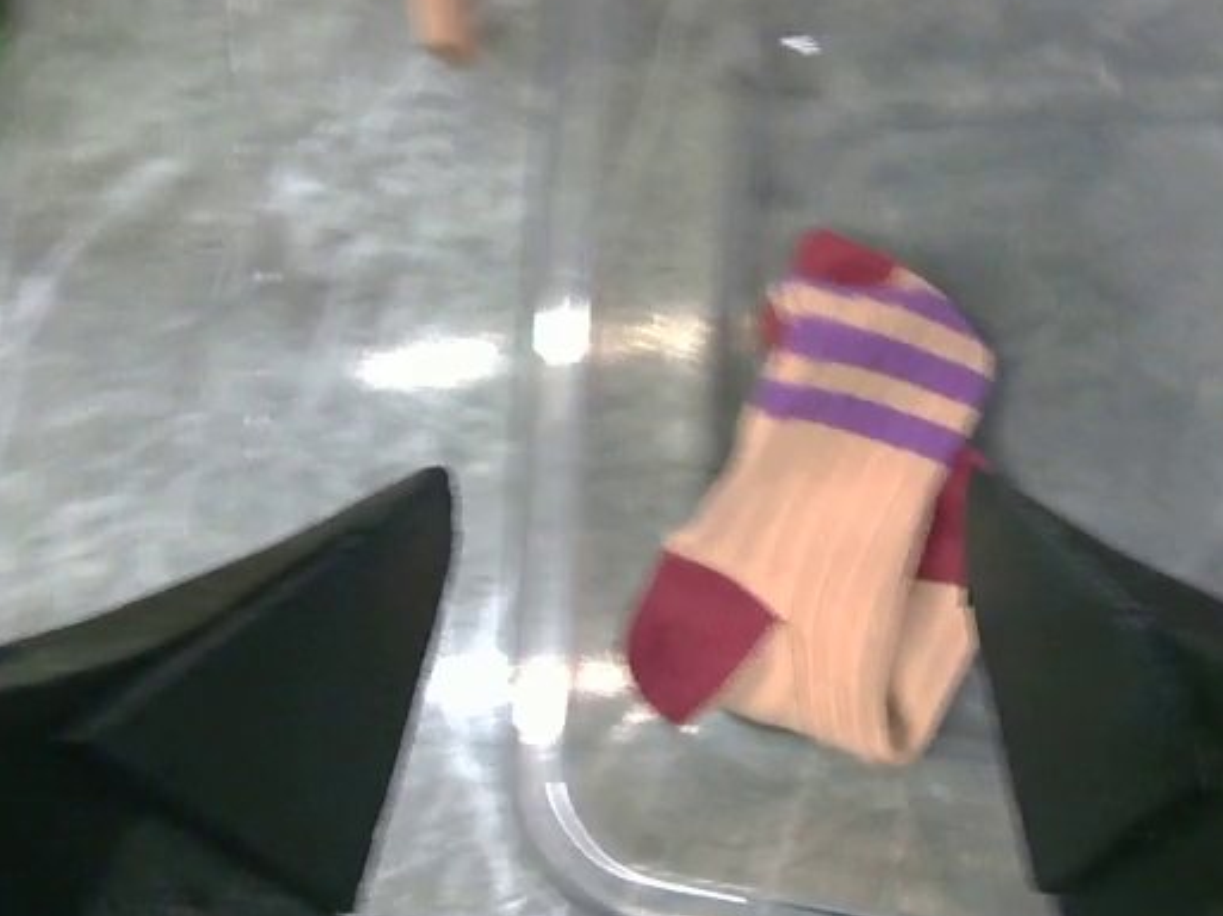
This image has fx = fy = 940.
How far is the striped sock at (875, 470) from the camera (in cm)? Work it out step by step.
Real size ≈ 14.5 cm
Edge pixels: (764, 721), (951, 303)
Size in pixels = √((951 − 764)² + (721 − 303)²) = 458 px
Distance = focal length × real size / size in pixels = 940 × 14.5 / 458 = 29.8 cm
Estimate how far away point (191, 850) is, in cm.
7.9
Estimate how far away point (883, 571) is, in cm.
28.9
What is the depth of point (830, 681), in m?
0.292
